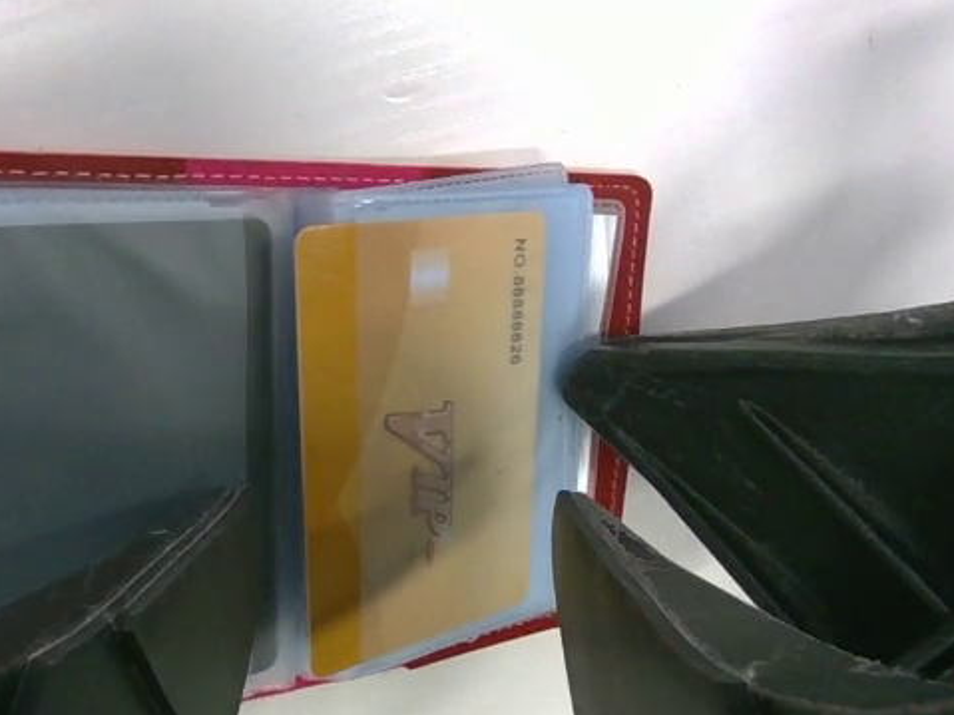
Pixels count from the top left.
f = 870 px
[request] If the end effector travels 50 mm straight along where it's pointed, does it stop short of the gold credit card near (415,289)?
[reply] Nope.
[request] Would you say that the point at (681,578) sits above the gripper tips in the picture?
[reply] Nope.
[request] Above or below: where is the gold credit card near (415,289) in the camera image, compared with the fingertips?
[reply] Above.
